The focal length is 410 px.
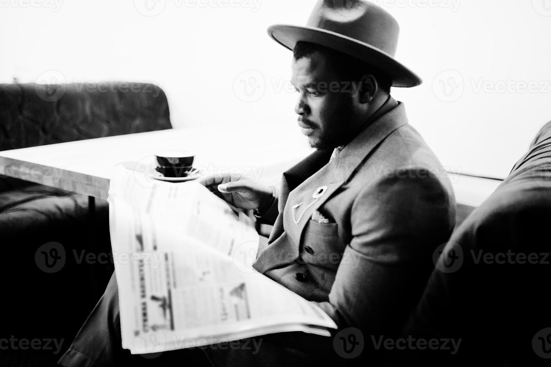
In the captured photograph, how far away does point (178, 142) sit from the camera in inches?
71.9

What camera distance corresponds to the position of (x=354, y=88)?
826 mm

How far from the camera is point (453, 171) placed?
81.4 inches

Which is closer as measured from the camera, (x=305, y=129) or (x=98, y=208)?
(x=305, y=129)

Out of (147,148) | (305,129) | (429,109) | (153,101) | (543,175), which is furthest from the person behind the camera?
(153,101)

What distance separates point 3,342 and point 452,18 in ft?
7.62

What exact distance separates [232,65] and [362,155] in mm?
2469

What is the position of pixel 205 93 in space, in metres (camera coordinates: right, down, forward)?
(-0.53, -0.69, 3.16)

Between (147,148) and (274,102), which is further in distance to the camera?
(274,102)

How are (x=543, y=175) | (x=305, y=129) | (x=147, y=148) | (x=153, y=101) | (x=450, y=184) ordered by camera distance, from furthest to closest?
(x=153, y=101) > (x=147, y=148) > (x=305, y=129) > (x=450, y=184) > (x=543, y=175)

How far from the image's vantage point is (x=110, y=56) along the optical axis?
9.03ft

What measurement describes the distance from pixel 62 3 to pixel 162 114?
87 cm

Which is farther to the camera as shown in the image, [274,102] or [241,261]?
[274,102]

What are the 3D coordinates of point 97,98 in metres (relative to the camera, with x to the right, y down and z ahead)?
(-1.03, -0.49, 2.40)

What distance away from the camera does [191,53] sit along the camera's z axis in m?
3.11

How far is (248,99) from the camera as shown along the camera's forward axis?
3113 mm

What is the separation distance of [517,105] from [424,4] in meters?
0.68

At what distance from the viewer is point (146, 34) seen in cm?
293

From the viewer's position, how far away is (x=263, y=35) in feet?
9.81

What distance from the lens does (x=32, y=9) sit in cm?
237

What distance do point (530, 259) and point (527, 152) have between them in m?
0.37

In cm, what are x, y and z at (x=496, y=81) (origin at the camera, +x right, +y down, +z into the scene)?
(101, -47, 190)

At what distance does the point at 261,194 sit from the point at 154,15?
230 centimetres
